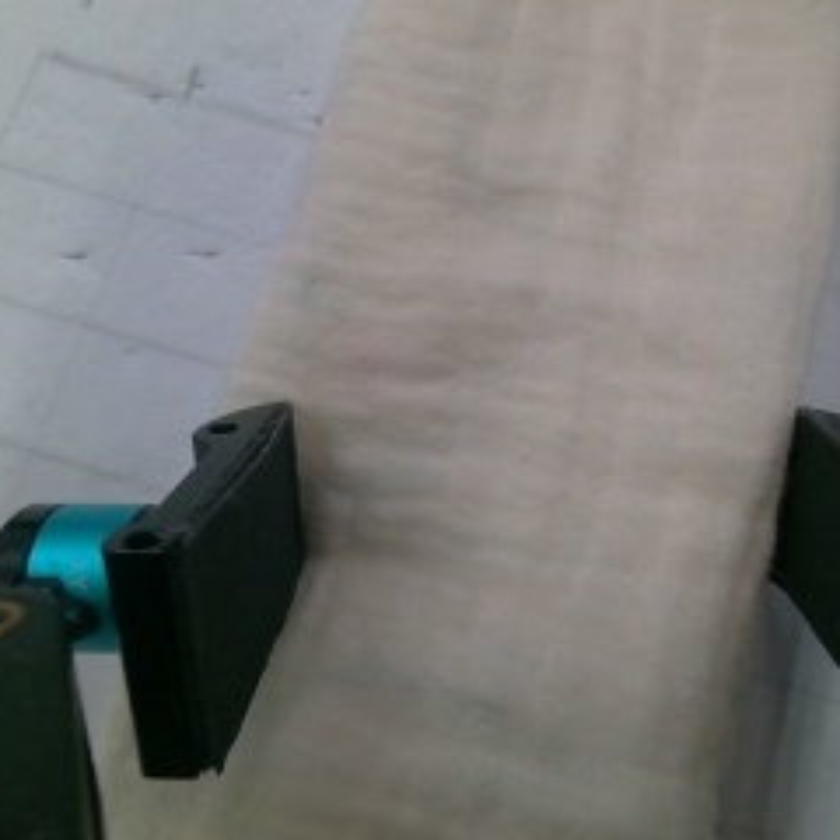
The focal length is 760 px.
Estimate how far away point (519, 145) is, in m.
0.10
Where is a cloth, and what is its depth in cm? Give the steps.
Location: (512, 435)
Edge pixels: (241, 366), (779, 478)
Size in pixels = sqrt((779 - 241)**2 + (478 - 366)**2) = 550 px
Real size ~ 6.6 cm
Depth = focal length * real size / size in pixels = 760 * 6.6 / 550 = 9.1 cm
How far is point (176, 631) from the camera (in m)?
0.06
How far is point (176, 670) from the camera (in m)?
0.06
